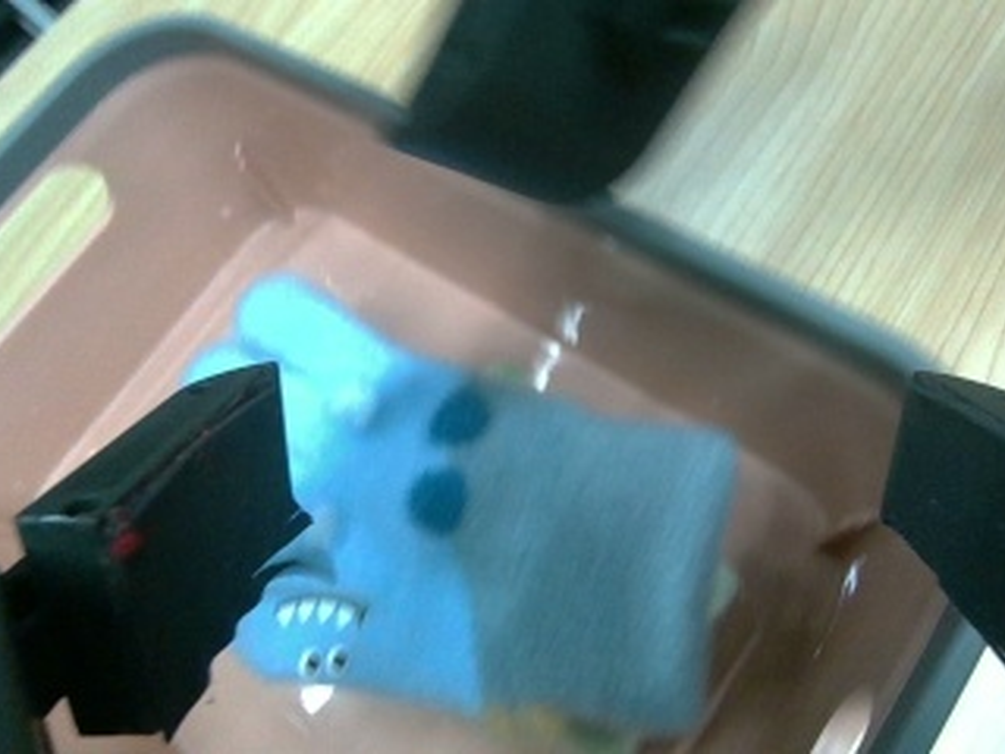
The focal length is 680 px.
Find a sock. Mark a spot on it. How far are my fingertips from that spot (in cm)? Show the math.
Where the fingertips would meet: at (582, 422), depth ≈ 11.4 cm
Sock: at (488, 545), depth ≈ 14.2 cm
Ahead = object depth - fingertip depth = 14.2 - 11.4 = 2.8 cm
Right of the fingertips ≈ -1.7 cm
Down from the fingertips ≈ 2.7 cm
Distance = sqrt(ahead^2 + right^2 + down^2) = sqrt(2.8^2 + (-1.7)^2 + 2.7^2) = 4.2 cm
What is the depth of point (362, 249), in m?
0.264
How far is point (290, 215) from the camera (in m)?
0.276
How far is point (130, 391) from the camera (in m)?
0.262
